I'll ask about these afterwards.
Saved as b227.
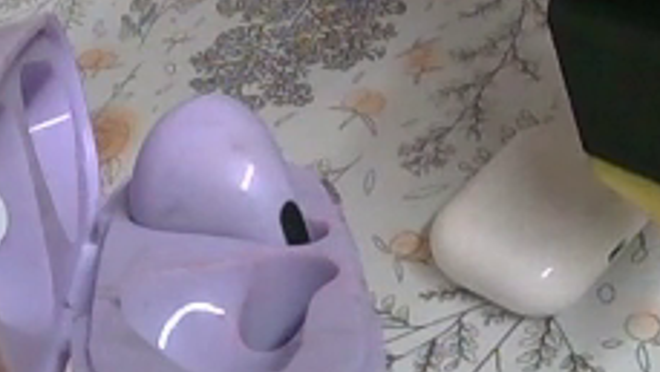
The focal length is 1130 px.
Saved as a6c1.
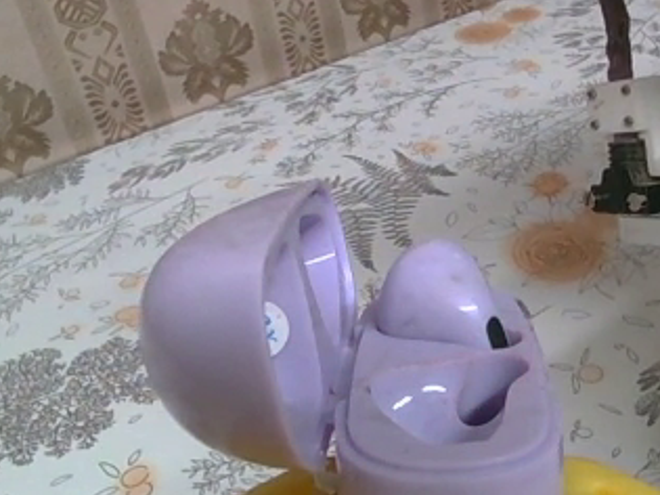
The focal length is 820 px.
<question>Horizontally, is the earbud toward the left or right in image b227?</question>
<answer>Left</answer>
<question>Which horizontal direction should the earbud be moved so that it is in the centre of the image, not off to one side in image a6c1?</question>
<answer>Left</answer>
